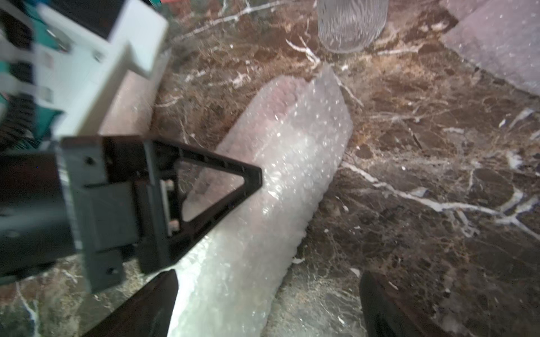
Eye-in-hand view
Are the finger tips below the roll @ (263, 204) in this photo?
yes
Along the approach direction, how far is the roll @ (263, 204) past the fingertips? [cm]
5.1 cm
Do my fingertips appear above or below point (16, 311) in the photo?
above
